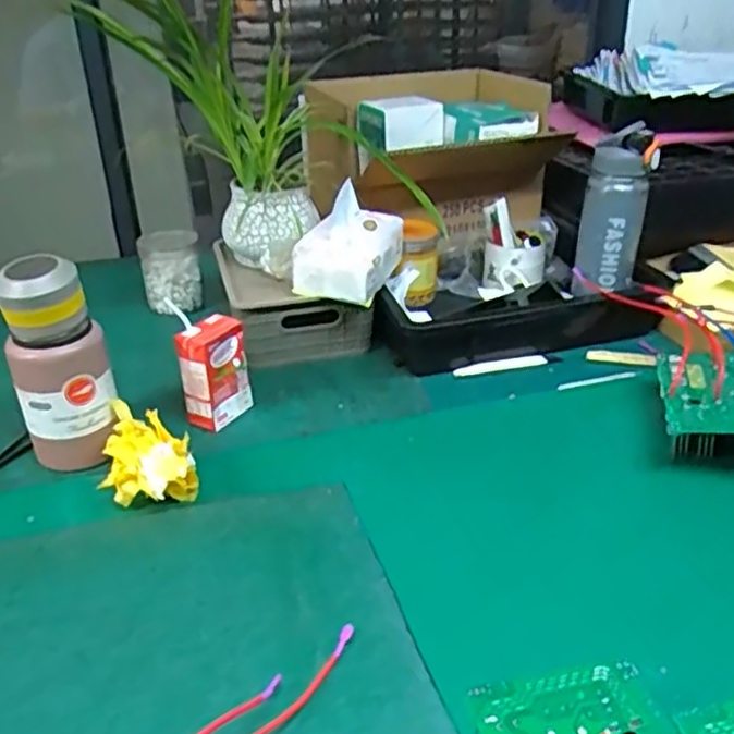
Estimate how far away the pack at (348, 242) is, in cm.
88.6
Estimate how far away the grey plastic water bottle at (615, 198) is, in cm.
91.6
